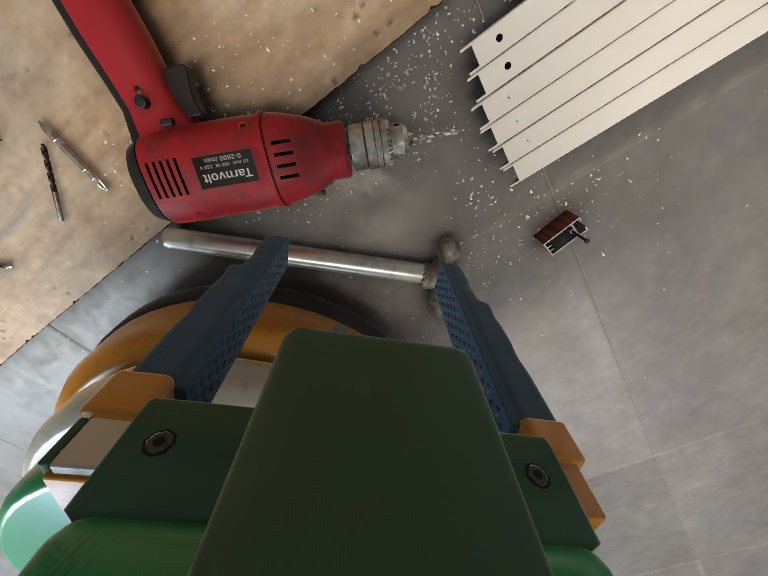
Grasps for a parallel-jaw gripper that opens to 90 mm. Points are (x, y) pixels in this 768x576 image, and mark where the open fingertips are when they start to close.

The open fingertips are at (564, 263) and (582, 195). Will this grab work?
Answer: Yes

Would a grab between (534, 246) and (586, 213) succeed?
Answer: Yes

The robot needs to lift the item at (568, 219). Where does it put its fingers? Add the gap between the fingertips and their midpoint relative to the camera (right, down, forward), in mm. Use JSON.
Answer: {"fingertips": [[527, 262], [601, 206]], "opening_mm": 84, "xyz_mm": [182, -53, 316]}

